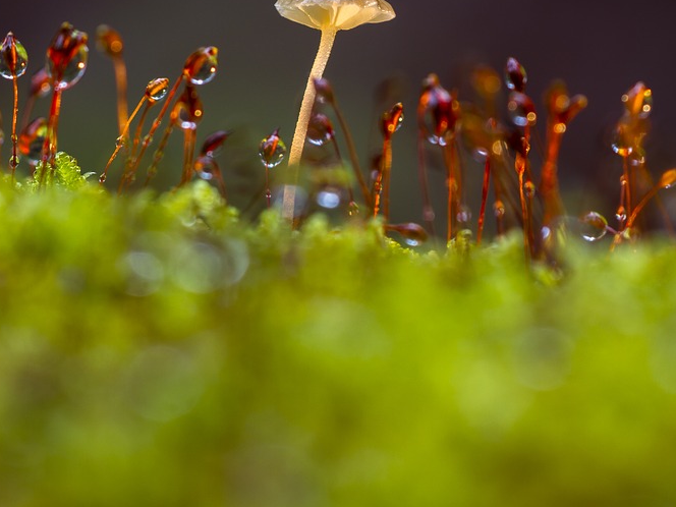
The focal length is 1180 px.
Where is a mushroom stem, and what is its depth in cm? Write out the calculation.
Position in the image: (306, 112)
Opposite edges: (285, 215), (328, 27)
Span in the image = sqrt((328 - 285)^2 + (215 - 27)^2) = 193 px
Physical span ≈ 1.1 cm
Depth = focal length * physical span / span in the image = 1180 * 1.1 / 193 = 6.7 cm
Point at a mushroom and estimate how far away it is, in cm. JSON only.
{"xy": [328, 22], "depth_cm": 7.8}
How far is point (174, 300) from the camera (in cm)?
4.1
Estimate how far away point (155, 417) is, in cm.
3.4
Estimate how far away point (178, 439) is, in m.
0.03
